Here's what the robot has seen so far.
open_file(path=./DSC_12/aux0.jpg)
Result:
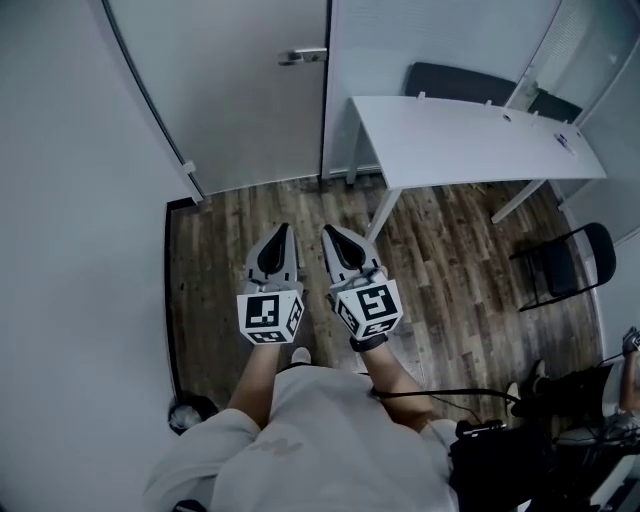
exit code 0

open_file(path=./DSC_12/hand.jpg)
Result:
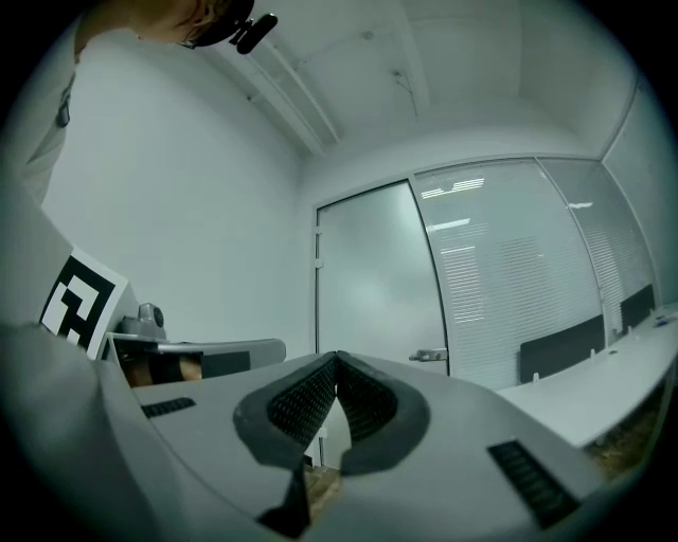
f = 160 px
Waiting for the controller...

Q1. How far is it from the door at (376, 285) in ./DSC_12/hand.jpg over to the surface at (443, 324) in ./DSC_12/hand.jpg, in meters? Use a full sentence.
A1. The vector from the door at (376, 285) in ./DSC_12/hand.jpg to the surface at (443, 324) in ./DSC_12/hand.jpg has a length of 0.499 meters.

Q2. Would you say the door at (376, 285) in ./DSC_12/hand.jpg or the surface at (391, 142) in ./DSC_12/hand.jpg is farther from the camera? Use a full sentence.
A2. From the camera's viewpoint, the farther of the door at (376, 285) in ./DSC_12/hand.jpg and the surface at (391, 142) in ./DSC_12/hand.jpg is the surface at (391, 142) in ./DSC_12/hand.jpg.

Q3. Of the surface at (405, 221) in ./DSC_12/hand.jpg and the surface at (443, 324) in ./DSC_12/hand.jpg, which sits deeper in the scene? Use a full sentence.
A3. Of the surface at (405, 221) in ./DSC_12/hand.jpg and the surface at (443, 324) in ./DSC_12/hand.jpg, the more remote from the camera is the surface at (405, 221) in ./DSC_12/hand.jpg.

